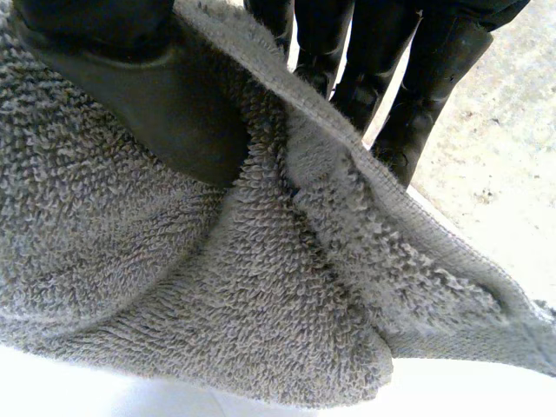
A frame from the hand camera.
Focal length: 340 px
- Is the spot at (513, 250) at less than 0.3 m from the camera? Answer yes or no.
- no
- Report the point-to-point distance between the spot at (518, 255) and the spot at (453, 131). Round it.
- 0.23 m
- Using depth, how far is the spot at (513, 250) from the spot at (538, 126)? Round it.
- 0.20 m
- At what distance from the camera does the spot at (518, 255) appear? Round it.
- 0.55 m
